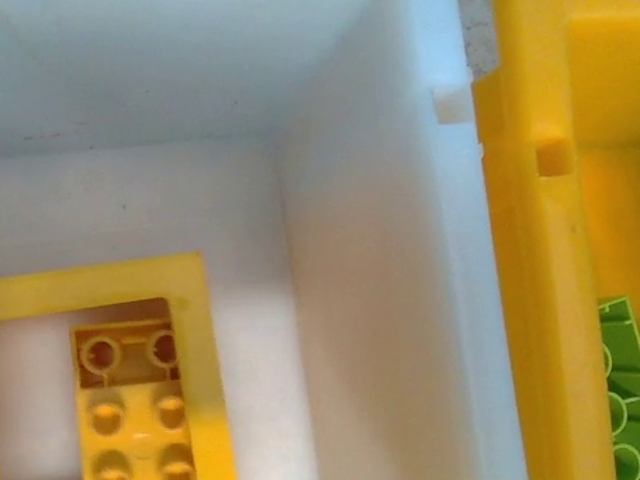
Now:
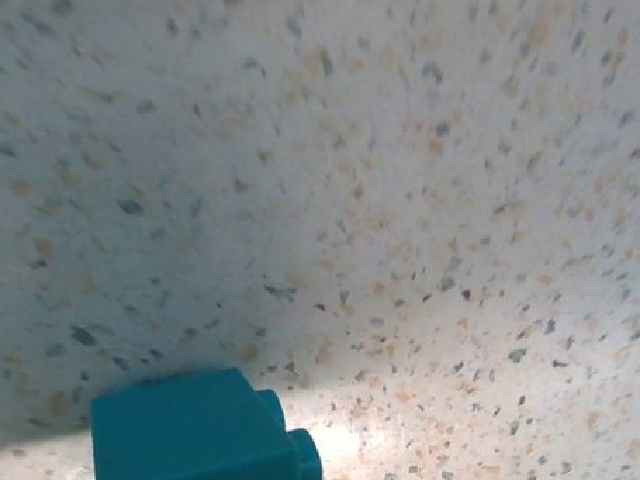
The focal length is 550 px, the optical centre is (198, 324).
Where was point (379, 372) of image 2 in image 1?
out of view
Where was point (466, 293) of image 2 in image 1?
out of view
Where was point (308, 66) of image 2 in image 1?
out of view
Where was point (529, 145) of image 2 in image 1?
out of view
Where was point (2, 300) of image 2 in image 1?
out of view
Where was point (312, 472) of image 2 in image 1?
on the gripper
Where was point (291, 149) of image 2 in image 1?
out of view
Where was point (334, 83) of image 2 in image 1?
out of view
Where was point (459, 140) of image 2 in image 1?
out of view
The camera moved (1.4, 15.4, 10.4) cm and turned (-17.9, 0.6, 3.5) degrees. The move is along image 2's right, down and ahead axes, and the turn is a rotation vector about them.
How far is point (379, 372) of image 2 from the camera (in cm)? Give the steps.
In image 1: out of view, so can't triangulate
Estimated depth: about 12.0 cm
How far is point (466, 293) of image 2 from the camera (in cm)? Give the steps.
In image 1: out of view, so can't triangulate
Estimated depth: about 11.8 cm
